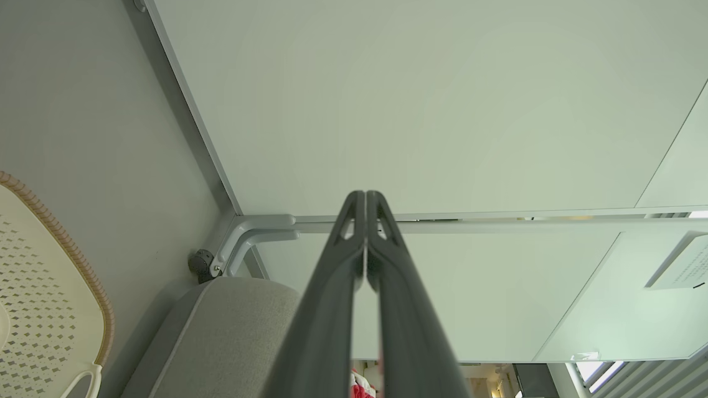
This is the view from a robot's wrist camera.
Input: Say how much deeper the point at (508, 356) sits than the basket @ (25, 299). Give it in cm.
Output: 105.6 cm.
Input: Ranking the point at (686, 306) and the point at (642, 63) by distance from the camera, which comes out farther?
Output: The point at (686, 306).
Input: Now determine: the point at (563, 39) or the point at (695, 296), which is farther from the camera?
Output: The point at (695, 296).
